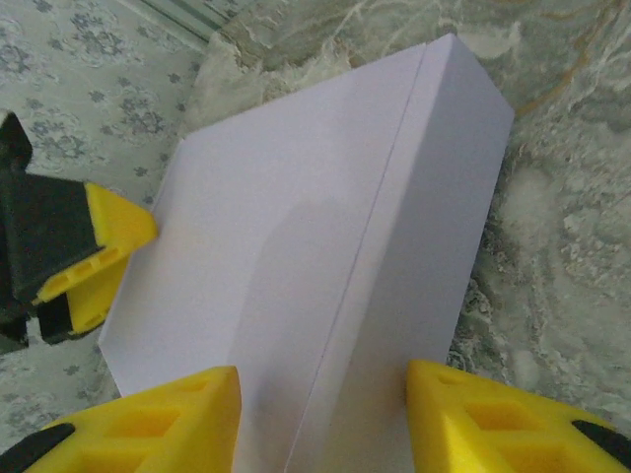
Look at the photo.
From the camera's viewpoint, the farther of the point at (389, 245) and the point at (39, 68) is the point at (39, 68).
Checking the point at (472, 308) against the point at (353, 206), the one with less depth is the point at (353, 206).
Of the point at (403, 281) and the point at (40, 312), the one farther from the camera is the point at (40, 312).
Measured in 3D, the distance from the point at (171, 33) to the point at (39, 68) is 0.135 metres.
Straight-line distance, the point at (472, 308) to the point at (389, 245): 0.050 metres.
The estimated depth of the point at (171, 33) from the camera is 0.421 metres.
